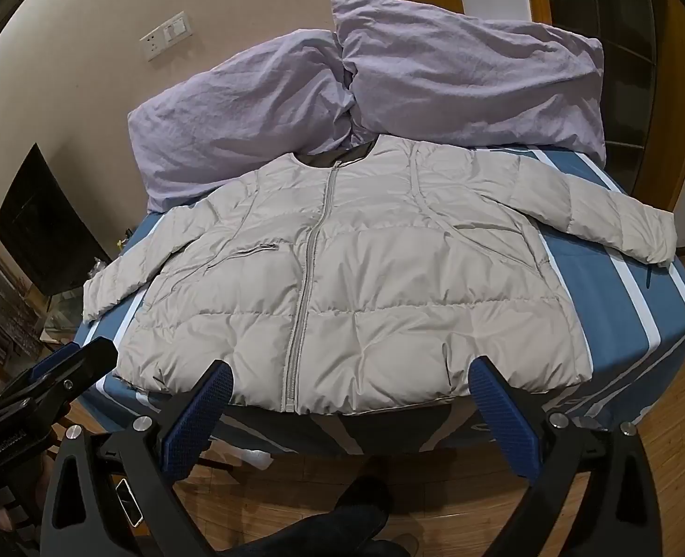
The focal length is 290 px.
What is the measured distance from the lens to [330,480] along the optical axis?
0.790 meters

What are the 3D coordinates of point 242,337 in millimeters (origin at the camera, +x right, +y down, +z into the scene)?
(-99, 58, 270)

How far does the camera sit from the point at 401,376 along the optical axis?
0.204 metres

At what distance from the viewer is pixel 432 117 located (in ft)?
1.572

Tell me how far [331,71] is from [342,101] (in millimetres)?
86

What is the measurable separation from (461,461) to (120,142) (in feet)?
5.163

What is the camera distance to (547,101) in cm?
40.6

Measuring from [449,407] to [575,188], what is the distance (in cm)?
40.0

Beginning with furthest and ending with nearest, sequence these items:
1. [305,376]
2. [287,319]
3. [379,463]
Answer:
[379,463] > [287,319] > [305,376]

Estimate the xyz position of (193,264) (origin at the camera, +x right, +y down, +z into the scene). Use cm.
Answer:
(-22.6, -2.2, 39.6)

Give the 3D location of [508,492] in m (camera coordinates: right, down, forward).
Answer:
(0.516, 0.673, 0.599)

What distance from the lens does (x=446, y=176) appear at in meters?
0.410

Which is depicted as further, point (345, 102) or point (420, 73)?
point (345, 102)

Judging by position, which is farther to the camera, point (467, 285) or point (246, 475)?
point (246, 475)

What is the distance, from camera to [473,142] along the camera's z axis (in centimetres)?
49.6

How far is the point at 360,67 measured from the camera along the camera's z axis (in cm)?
45.7

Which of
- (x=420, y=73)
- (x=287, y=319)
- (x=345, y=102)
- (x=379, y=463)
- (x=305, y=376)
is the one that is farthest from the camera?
(x=379, y=463)

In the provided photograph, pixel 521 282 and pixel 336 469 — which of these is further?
pixel 336 469

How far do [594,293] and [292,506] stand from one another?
1.034 meters

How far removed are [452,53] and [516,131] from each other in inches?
8.00

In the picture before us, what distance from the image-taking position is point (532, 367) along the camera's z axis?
182mm

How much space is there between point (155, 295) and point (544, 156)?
29.88 inches

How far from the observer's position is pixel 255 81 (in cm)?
48.4
